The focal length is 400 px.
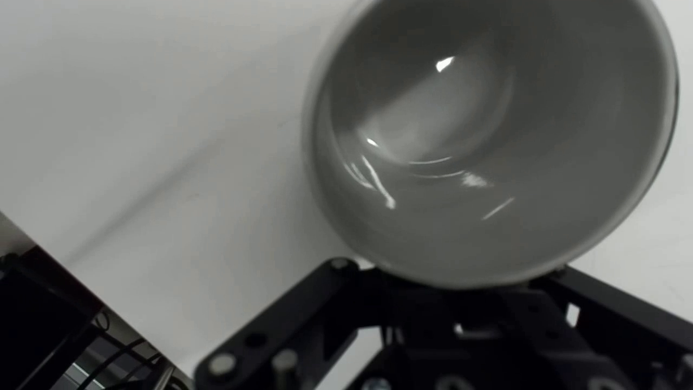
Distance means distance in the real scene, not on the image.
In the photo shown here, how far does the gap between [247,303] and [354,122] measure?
130mm

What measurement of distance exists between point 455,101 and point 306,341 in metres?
0.133

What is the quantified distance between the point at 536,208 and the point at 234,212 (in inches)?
5.91

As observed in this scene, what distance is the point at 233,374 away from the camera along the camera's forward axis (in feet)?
0.264

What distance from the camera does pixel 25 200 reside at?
216 millimetres

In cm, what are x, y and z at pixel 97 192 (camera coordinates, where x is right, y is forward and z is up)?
(-13.4, 21.3, 0.2)

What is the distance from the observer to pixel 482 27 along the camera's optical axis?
0.548 ft

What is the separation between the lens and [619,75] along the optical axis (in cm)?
11.6

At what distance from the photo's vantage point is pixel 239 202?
0.213 m

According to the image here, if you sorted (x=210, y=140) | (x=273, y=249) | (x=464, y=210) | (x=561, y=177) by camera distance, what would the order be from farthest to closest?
(x=273, y=249) > (x=210, y=140) > (x=464, y=210) > (x=561, y=177)

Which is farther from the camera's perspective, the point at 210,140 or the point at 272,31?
the point at 210,140

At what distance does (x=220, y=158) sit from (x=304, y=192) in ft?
0.151

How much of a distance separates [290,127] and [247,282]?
97 mm

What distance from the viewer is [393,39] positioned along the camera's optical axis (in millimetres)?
175

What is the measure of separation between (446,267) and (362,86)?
0.313 feet

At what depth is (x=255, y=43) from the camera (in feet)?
0.596

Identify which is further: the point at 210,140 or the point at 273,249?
the point at 273,249

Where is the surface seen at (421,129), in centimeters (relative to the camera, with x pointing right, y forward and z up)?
(3.5, 18.9, 3.2)

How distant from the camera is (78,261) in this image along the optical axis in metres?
0.229

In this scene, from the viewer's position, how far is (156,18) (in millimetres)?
179

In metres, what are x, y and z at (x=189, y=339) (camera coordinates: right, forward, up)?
(-0.099, 0.250, -0.091)

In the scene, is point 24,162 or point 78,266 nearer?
point 24,162

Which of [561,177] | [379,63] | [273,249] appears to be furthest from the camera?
[273,249]
